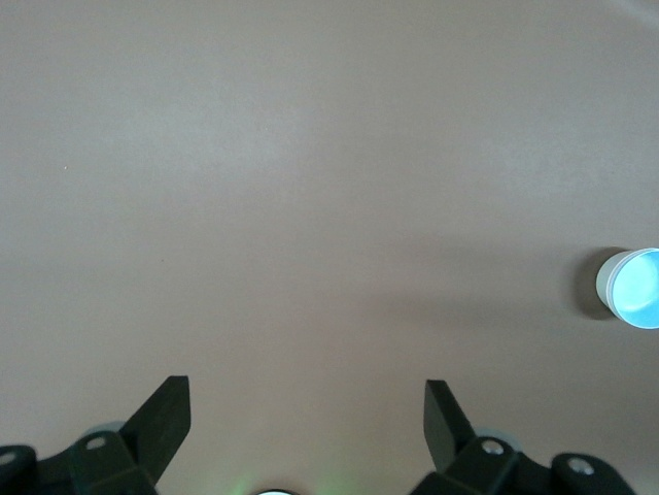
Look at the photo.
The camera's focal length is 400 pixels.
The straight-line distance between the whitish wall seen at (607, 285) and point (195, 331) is 651 mm.
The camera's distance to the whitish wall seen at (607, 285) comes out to 597 mm.
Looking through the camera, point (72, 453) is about 102 mm away.
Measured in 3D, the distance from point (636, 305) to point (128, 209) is 812 mm.
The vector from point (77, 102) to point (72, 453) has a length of 667 mm.
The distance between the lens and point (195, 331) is 660 mm.
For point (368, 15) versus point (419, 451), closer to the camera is point (368, 15).
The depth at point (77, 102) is 611 mm.
